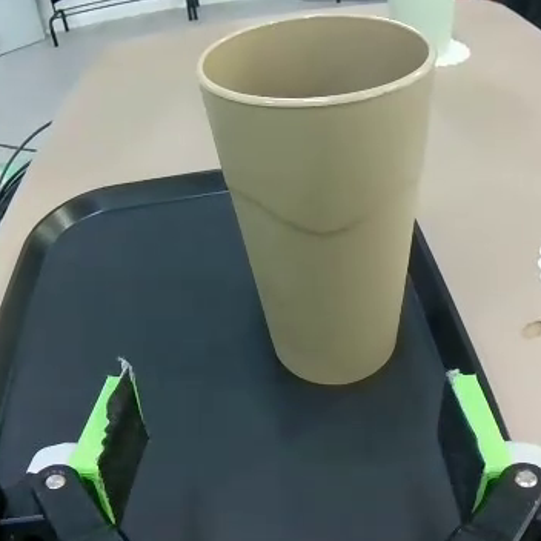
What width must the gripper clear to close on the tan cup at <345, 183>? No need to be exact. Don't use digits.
seventy millimetres
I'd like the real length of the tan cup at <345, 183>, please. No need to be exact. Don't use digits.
one hundred sixty-four millimetres
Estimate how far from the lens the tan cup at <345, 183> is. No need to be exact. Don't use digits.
one hundred eighty-one millimetres
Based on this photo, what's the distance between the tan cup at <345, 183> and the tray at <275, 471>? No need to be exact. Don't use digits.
one hundred thirty-five millimetres
